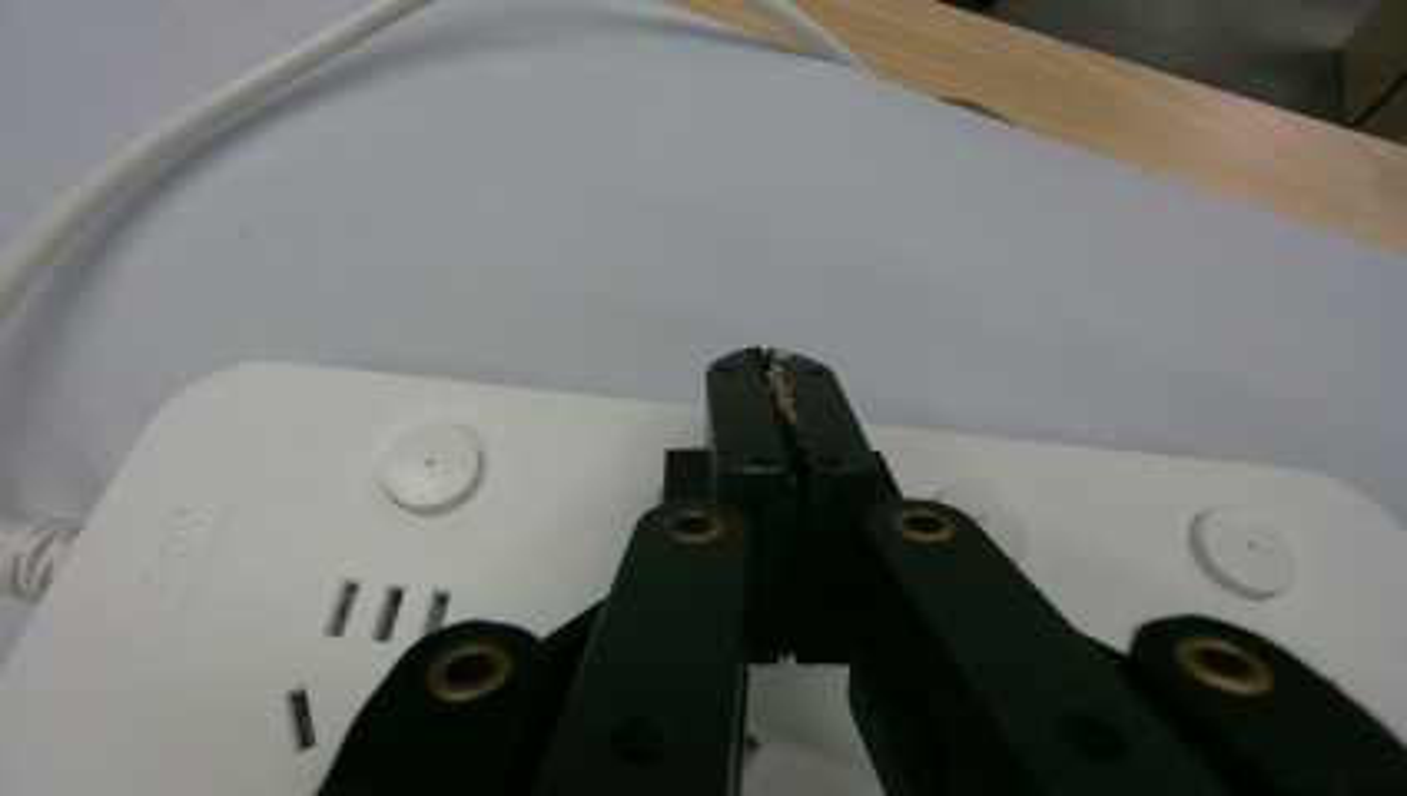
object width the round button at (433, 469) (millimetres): 14
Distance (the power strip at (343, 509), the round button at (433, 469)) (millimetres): 14
